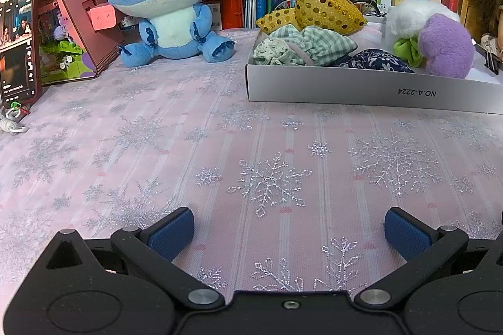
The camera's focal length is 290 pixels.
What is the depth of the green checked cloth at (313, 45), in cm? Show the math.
True size ≈ 9.3 cm
Endpoints: (258, 44), (356, 47)
Size in the image = sqrt((356 - 258)^2 + (47 - 44)^2) = 98 px
Depth = focal length * true size / size in the image = 290 * 9.3 / 98 = 27.5 cm
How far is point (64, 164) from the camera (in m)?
0.181
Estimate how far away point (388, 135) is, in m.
0.216
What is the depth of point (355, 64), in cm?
26.4
